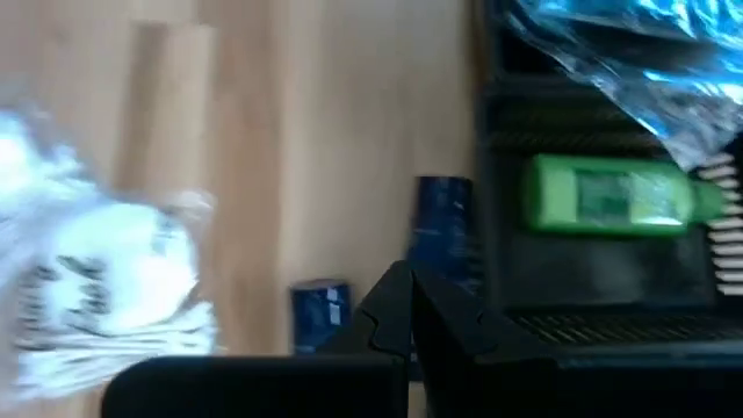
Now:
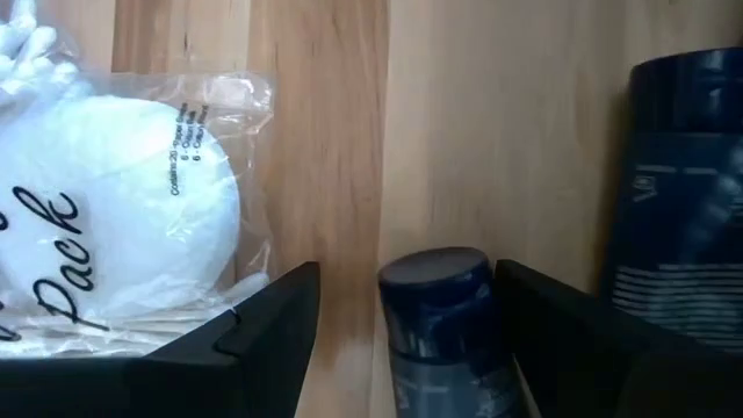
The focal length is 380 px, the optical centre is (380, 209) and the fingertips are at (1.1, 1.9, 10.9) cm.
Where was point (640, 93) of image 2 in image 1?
[419, 192]
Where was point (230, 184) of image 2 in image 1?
[190, 249]
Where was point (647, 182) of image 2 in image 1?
[416, 238]
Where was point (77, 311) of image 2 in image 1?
[95, 328]
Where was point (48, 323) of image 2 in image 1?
[75, 337]
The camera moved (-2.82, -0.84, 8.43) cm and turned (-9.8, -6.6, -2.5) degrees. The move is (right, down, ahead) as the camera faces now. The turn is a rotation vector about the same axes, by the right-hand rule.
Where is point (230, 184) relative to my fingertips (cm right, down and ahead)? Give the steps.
In image 1: (190, 249)
Lens distortion: small, but the parallax is too slight for a reliable depth
Depth ≈ 9.5 cm
Right of the camera = (x - centre x) * depth / focal length = (230 - 380) * 9.5 / 380 = -3.8 cm
Down from the camera = (y - centre y) * depth / focal length = (184 - 209) * 9.5 / 380 = -0.6 cm
From the fingertips = (right, down, depth) - fingertips = (-3.8, -0.6, 9.5) - (1.1, 1.9, 10.9) = (-4.9, -2.5, -1.4) cm
Between the fingers? no
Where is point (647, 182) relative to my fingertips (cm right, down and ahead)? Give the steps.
In image 1: (416, 238)
Lens distortion: small
Without the rotation = (416, 238) rotated by (9.8, 6.6, 2.5) degrees = (461, 175)
Disparity in x = 461 - 647 = -186 px
Pixels from centre = 461 - 380 = 81 px
Depth = (focal length * move right - pixels from centre * move ahead) / disparity = (380 * (-2.82) - 81 * 8.43) / (-186) = (-1071.6 - 682.83) / (-186) = -1754.43 / (-186) = 9.4 cm
Right of the camera = (x - centre x) * depth / focal length = (647 - 380) * 9.4 / 380 = 6.6 cm
Down from the camera = (y - centre y) * depth / focal length = (182 - 209) * 9.4 / 380 = -0.7 cm
From the fingertips = (right, down, depth) - fingertips = (6.6, -0.7, 9.4) - (1.1, 1.9, 10.9) = (5.5, -2.6, -1.5) cm
Between the fingers? no
